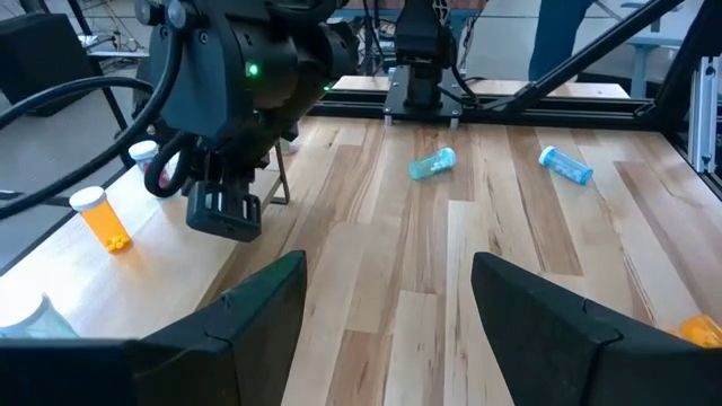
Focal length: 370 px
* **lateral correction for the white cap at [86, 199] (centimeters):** 25.0 to the left
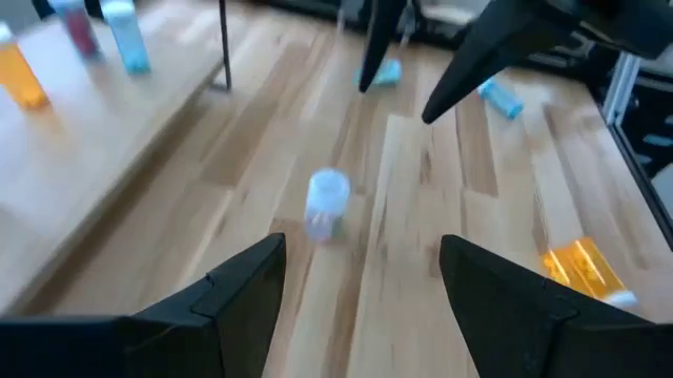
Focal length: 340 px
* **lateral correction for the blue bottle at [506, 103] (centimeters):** 21.6 to the right
